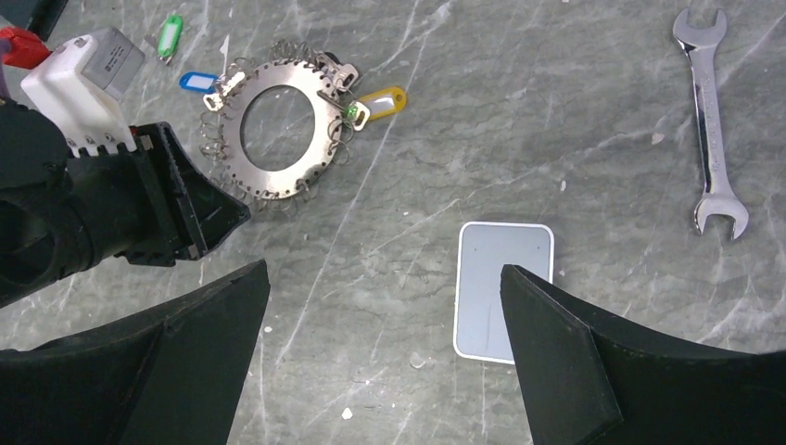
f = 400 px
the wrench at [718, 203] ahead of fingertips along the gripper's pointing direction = 11 cm
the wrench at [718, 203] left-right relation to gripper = right
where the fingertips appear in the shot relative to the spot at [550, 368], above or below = above
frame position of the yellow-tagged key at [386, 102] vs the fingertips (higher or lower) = higher
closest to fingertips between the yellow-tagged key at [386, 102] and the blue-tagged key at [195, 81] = the yellow-tagged key
